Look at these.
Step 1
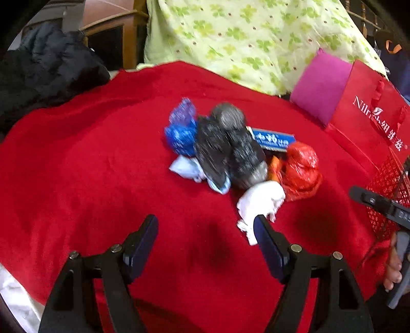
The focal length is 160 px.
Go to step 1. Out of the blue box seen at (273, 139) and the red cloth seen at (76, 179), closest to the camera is the red cloth.
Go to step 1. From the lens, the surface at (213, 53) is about 68cm away.
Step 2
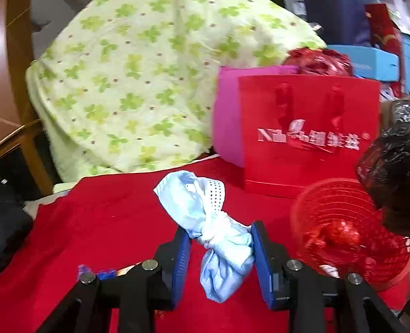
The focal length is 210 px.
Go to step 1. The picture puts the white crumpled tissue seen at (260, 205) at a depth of 17cm.
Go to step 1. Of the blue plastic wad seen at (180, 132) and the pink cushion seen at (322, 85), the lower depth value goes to the blue plastic wad.
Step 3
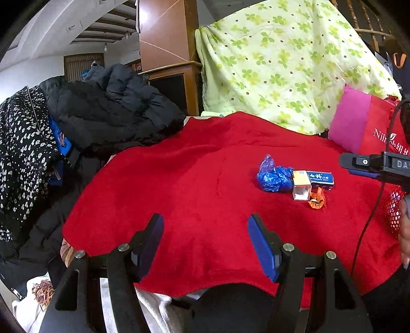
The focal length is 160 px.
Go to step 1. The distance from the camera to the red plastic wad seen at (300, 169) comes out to 20cm.
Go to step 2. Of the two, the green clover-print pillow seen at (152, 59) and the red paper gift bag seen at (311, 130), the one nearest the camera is the red paper gift bag.
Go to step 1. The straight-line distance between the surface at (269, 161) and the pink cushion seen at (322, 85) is 58cm.
